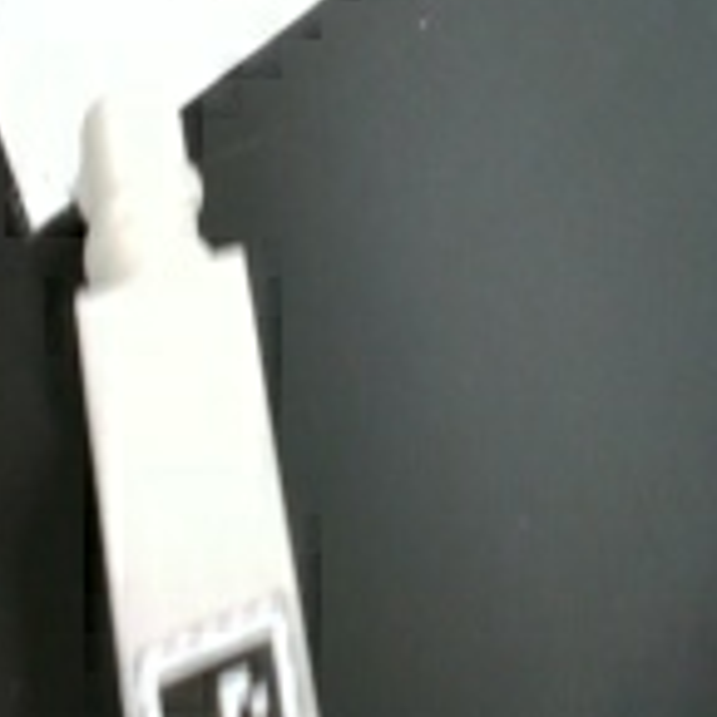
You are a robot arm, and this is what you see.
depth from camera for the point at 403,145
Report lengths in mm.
About 188 millimetres
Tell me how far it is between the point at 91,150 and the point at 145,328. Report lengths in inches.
About 1.1 inches
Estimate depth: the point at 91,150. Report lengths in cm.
About 14.4 centimetres
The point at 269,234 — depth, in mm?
About 174 millimetres
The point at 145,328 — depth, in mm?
About 131 millimetres
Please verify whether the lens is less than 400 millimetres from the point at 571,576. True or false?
True
